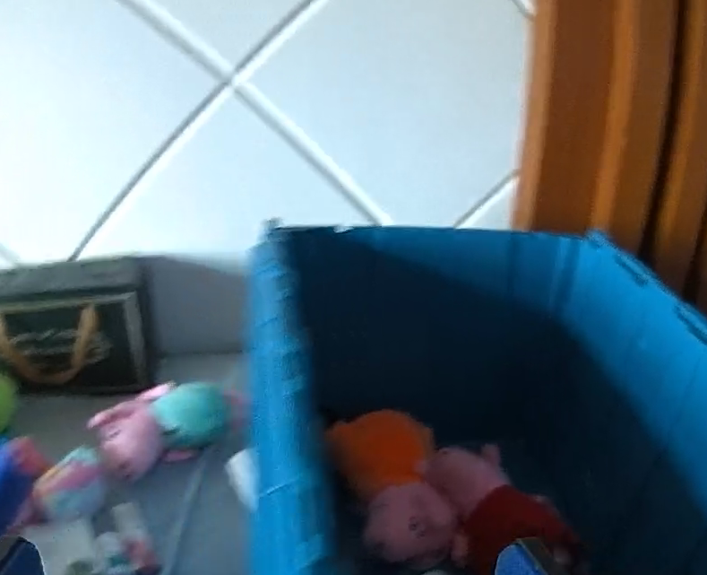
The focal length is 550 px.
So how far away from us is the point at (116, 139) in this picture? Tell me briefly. 726 mm.
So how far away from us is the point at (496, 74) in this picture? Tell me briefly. 812 mm.
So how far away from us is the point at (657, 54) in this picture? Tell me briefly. 684 mm.
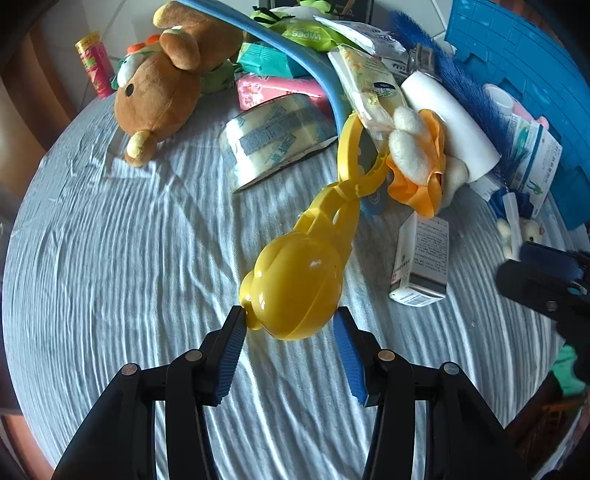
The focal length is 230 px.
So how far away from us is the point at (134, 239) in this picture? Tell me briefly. 164 mm.
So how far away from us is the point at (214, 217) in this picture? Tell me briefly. 170 mm.
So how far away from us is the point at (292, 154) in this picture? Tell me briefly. 144 mm.
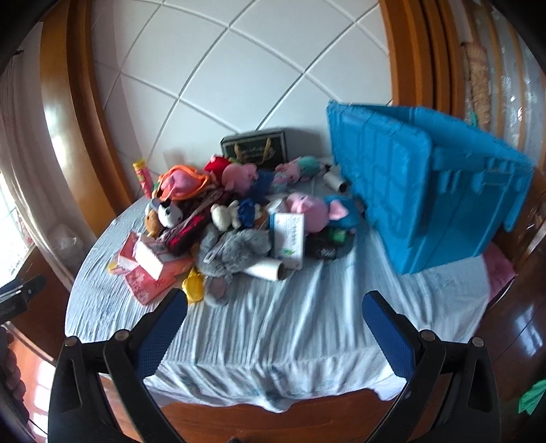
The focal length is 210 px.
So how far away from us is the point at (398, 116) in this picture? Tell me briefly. 620 mm.
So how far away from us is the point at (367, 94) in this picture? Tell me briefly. 795 mm.
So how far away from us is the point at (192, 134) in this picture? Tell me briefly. 893 mm.
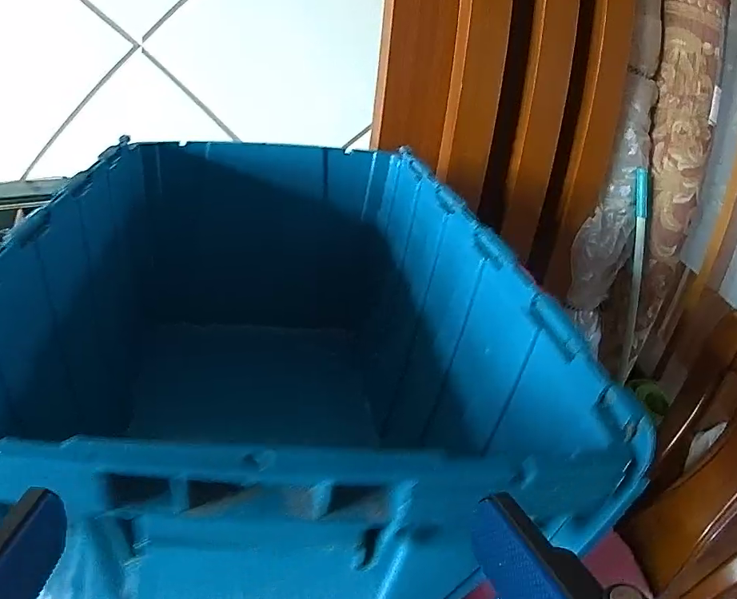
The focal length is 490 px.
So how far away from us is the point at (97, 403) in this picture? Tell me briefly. 439 mm.
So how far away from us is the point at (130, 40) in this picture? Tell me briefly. 732 mm.
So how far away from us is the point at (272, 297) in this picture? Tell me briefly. 743 mm.
